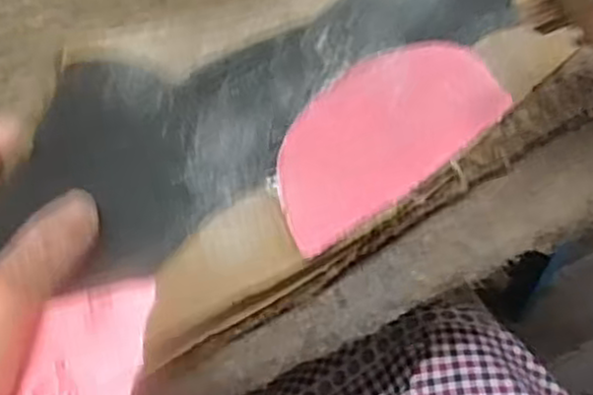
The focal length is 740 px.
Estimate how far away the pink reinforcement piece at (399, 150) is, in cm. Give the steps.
Opposite edges: (283, 214), (480, 56)
Actual size: about 11.5 cm
Apparent size = sqrt((480 - 283)^2 + (214 - 56)^2) = 253 px
Distance from the camera = focal length * actual size / apparent size = 740 * 11.5 / 253 = 33.6 cm
